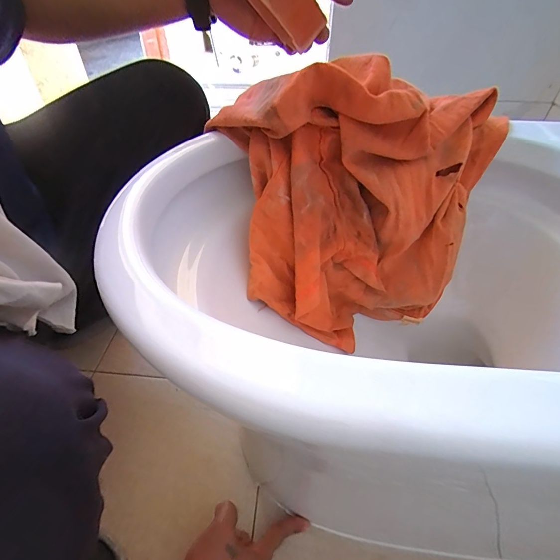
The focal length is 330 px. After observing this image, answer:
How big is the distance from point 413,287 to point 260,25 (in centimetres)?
36.3

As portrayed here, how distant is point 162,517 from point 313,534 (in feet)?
0.624

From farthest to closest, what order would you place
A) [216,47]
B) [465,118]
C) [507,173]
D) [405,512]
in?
[216,47] > [405,512] > [507,173] > [465,118]

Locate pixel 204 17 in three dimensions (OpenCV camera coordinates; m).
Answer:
(-0.095, -0.330, 0.419)

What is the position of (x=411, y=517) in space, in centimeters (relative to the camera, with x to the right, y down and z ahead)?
(16.3, 29.5, 41.3)

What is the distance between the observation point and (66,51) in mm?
1054

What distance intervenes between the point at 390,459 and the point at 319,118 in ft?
1.371

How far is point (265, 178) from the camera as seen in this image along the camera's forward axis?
0.309 metres

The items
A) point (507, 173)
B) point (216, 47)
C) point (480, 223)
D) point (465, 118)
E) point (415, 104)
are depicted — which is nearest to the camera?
point (415, 104)

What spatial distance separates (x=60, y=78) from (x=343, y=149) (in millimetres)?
1173

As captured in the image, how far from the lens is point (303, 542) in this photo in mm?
403

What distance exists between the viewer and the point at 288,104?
0.261m

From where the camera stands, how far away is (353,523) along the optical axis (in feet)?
1.360

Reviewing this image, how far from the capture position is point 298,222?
0.951ft

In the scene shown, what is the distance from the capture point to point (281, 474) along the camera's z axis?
0.450 metres

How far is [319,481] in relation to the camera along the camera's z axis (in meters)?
0.436

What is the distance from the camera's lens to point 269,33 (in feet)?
1.312

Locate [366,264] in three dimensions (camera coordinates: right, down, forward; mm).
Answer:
(86, -15, 332)

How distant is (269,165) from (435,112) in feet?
0.511

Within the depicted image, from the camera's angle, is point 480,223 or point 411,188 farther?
point 480,223

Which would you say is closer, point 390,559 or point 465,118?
point 465,118

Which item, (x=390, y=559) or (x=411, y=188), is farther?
(x=390, y=559)

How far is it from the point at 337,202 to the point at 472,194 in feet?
0.566
